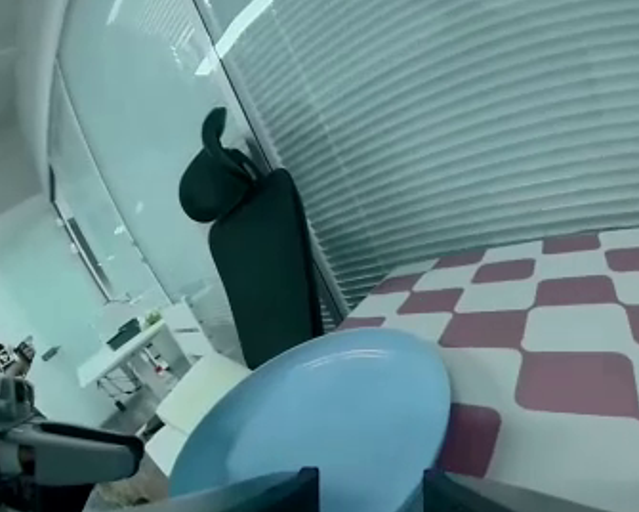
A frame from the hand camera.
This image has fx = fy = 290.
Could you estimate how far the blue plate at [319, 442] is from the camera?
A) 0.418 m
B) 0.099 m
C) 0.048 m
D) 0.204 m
D
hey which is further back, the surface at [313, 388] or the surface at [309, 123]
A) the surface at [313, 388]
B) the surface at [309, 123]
B
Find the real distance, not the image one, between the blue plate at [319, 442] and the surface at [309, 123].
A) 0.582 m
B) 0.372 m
A
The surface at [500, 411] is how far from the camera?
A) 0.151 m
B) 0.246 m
A
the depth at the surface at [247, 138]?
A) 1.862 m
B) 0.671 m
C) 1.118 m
B
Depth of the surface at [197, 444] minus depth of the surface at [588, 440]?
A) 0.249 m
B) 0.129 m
B
